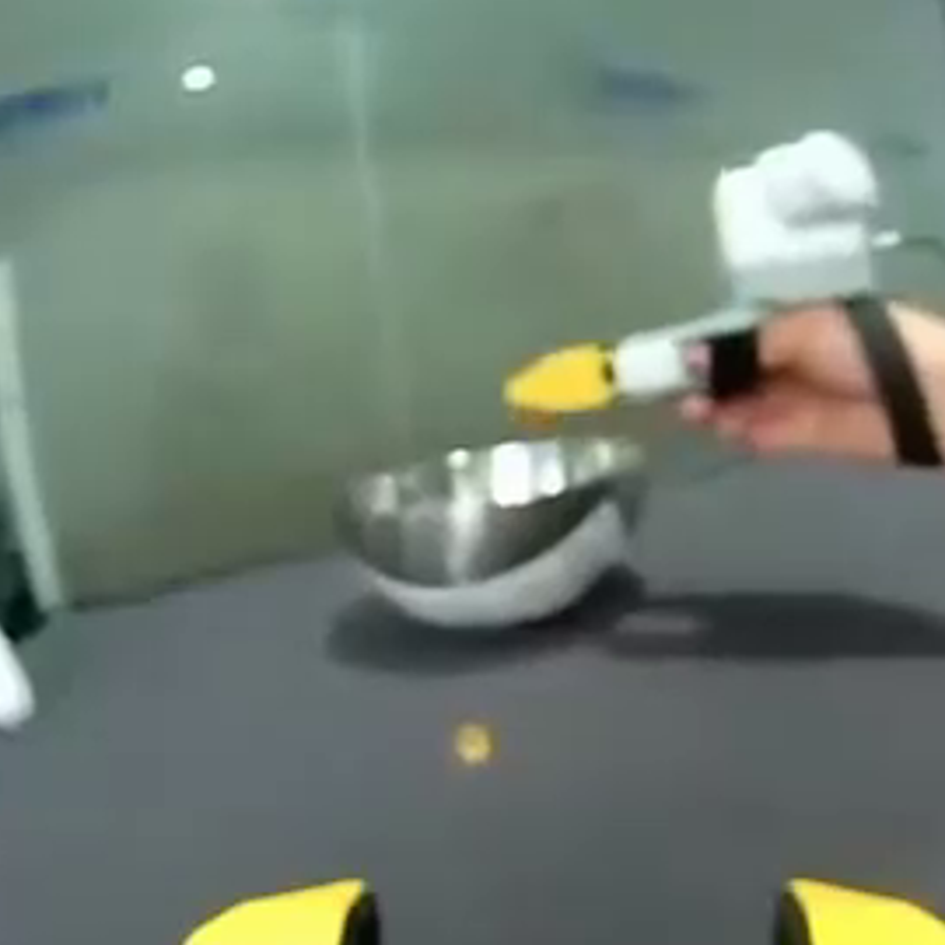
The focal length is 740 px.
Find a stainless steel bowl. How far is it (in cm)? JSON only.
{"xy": [481, 537], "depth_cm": 37.1}
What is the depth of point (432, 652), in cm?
41.6
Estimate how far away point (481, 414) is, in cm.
85.2
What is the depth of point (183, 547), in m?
0.705
